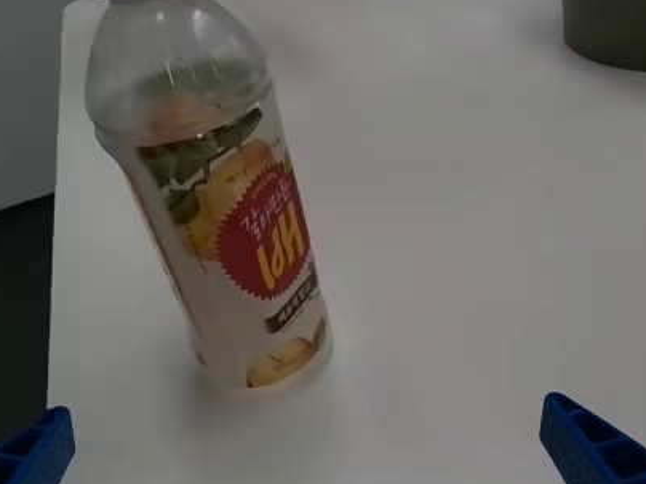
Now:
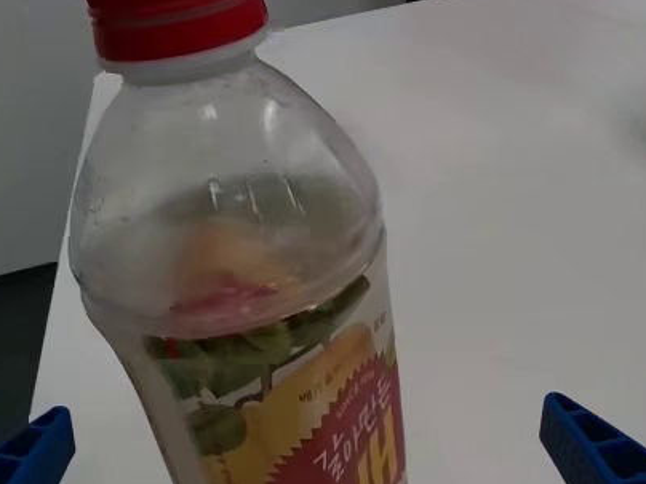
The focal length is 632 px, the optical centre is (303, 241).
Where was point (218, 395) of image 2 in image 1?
[180, 182]
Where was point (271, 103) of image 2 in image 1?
[196, 9]
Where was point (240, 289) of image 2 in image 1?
[186, 114]
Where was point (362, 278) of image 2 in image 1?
[257, 109]
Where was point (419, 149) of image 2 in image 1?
[354, 53]
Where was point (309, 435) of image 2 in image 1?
[235, 205]
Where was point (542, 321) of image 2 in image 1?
[437, 175]
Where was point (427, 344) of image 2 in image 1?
[350, 198]
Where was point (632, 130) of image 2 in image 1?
[532, 25]
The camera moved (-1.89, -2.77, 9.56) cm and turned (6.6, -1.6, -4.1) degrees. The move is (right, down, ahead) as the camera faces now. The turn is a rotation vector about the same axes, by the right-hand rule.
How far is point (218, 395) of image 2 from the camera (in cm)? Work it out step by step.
In image 1: (180, 182)
Lens distortion: small
With the camera's turn undone = (180, 182) rotated by (-6.6, 1.6, 4.1) degrees = (201, 247)
Shift in y = 247 - 395 = -148 px
Pixels from centre = 247 - 241 = 6 px
Depth = (focal length * move down - pixels from centre * move ahead) / shift = (632 * (-2.77) - 6 * 9.56) / (-148) = (-1750.64 - 57.36) / (-148) = -1808 / (-148) = 12.2 cm
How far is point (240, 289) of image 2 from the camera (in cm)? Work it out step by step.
In image 1: (186, 114)
Lens distortion: small
With the camera's turn undone = (186, 114) rotated by (-6.6, 1.6, 4.1) degrees = (213, 182)
Shift in y = 182 - 289 = -107 px
Pixels from centre = 182 - 241 = -59 px
Depth = (focal length * move down - pixels from centre * move ahead) / shift = (632 * (-2.77) - (-59) * 9.56) / (-107) = (-1750.64 - (-564.04)) / (-107) = -1186.6 / (-107) = 11.1 cm
